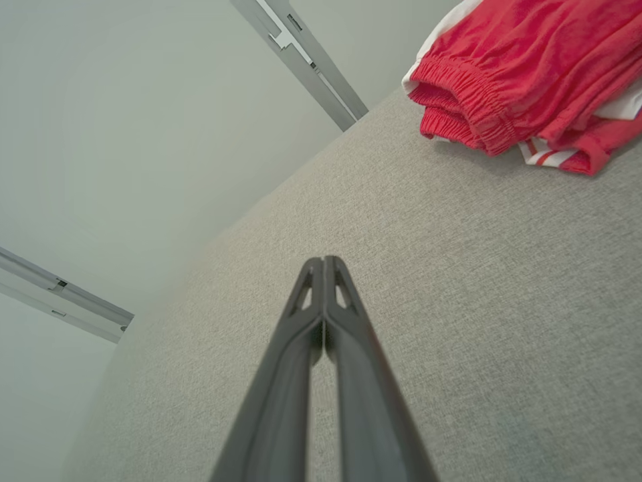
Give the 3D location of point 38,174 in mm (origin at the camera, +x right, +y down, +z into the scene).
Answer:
(-718, -169, 793)

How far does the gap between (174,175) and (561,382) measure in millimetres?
854

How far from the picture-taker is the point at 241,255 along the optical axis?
428 millimetres

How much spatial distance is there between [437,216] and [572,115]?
0.094 metres

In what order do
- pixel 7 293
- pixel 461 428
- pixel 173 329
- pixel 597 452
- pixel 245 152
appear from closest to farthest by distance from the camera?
pixel 597 452, pixel 461 428, pixel 173 329, pixel 245 152, pixel 7 293

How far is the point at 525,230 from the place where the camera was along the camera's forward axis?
18.9cm

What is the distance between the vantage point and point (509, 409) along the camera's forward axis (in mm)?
154

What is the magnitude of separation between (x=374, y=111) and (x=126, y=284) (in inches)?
39.00

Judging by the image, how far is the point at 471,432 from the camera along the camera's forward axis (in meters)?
0.159

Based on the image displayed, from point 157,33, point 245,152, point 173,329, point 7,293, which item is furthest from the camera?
point 7,293

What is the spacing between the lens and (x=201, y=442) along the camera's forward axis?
0.907 ft

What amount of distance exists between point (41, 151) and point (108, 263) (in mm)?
371

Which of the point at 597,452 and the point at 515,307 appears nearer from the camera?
the point at 597,452

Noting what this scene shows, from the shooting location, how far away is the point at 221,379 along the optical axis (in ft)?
0.990

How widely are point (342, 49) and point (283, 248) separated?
51.0 cm

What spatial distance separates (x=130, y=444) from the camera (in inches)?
13.99

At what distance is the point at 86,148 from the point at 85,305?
1.829 ft

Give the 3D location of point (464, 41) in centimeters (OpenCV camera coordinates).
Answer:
(10.5, -14.7, 24.0)

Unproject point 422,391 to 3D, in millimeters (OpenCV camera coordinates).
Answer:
(56, 82, 181)

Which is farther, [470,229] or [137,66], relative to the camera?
[137,66]

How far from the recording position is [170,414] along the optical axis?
0.328 meters

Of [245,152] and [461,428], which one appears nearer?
[461,428]

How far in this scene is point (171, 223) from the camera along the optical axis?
911 millimetres
